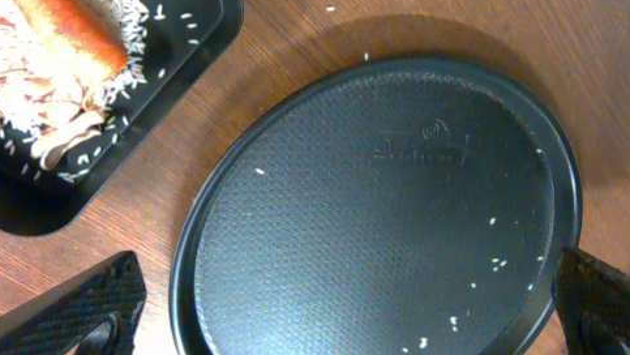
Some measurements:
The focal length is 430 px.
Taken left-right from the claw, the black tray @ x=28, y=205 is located 0.200 m left.
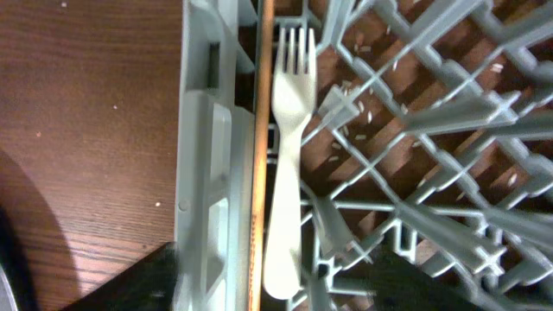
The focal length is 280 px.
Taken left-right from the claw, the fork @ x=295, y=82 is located 0.012 m right.
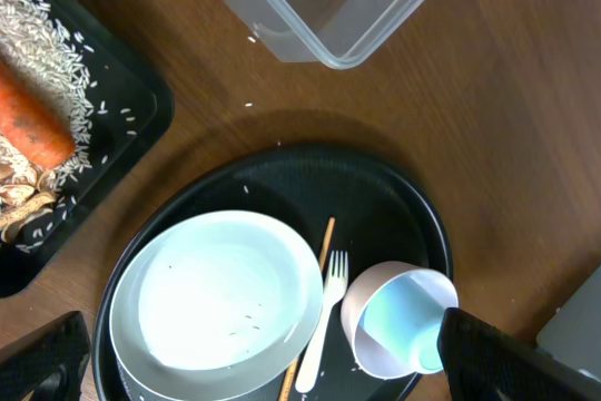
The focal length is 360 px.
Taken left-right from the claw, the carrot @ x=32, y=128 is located 0.148 m left.
